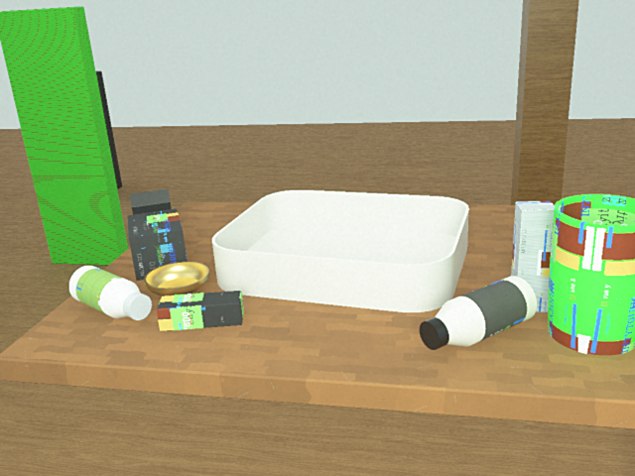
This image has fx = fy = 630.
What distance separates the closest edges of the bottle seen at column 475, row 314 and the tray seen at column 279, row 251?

45 millimeters

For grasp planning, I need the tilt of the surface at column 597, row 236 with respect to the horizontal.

90 deg

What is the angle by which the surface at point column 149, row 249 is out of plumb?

0 deg

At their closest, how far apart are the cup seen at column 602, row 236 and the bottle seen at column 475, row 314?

11 millimeters

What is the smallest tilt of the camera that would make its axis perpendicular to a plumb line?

22 deg

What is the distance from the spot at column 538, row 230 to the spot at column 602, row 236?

99 millimeters

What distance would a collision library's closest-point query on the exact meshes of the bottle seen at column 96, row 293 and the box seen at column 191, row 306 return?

12 millimeters

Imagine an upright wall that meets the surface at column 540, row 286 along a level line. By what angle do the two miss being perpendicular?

90 deg

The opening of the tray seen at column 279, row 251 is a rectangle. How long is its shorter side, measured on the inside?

244 millimeters

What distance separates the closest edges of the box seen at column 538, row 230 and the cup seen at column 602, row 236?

9 millimeters

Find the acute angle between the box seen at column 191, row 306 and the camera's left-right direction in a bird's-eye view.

3 deg

